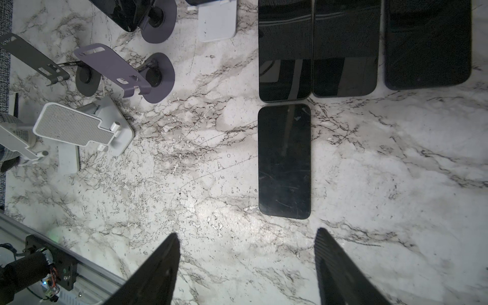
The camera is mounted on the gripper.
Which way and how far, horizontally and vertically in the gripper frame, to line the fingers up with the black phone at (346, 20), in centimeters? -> Right by 13.8 cm, up by 12.3 cm.
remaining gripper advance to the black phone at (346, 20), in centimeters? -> 19.0 cm.
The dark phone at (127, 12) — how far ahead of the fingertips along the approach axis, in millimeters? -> 245 mm.
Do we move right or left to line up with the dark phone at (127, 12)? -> Left.
